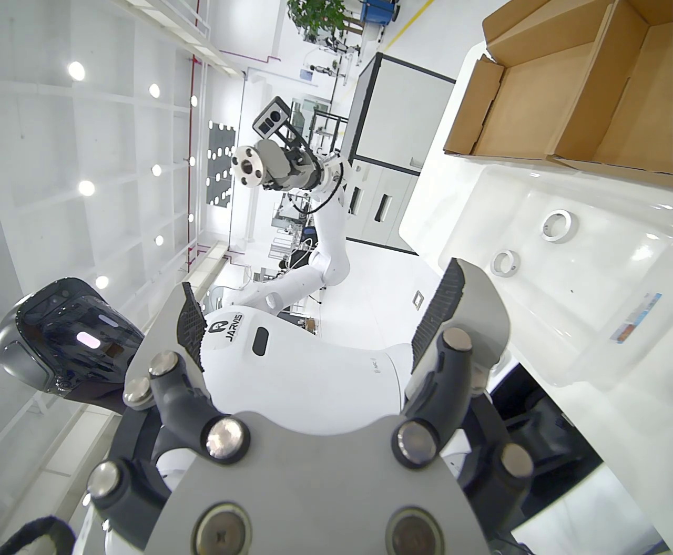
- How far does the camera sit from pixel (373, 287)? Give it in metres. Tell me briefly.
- Roughly 3.37 m from the viewpoint.
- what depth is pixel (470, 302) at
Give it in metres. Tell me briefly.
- 0.08 m.
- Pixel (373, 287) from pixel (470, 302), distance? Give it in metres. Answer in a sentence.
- That's roughly 3.35 m.
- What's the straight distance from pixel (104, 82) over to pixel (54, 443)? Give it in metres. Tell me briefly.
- Looks like 5.14 m.
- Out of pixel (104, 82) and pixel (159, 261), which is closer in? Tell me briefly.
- Going with pixel (104, 82).
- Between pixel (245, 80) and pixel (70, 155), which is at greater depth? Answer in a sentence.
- It's pixel (245, 80).
